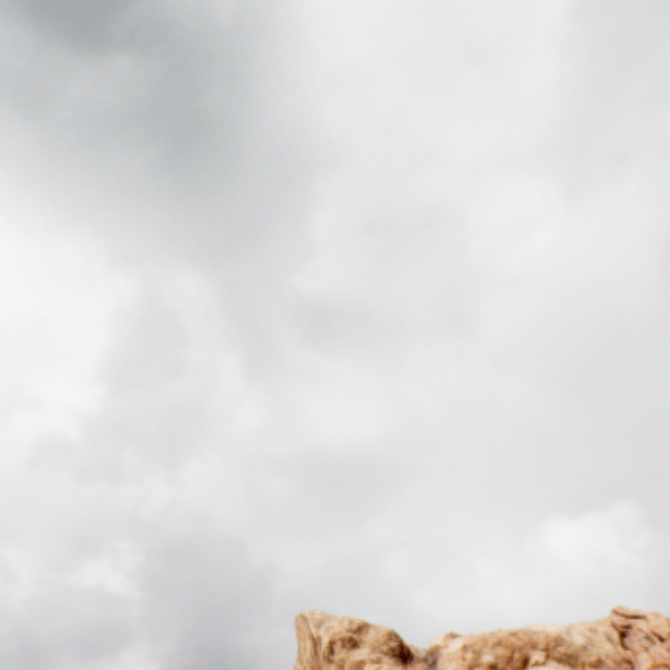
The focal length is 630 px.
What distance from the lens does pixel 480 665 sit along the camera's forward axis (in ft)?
208

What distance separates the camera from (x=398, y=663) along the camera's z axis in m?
62.7

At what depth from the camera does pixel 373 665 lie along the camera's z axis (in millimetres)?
57753

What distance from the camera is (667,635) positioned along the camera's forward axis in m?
65.3

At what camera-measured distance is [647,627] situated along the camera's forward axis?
68661mm

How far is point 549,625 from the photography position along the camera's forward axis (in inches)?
2843
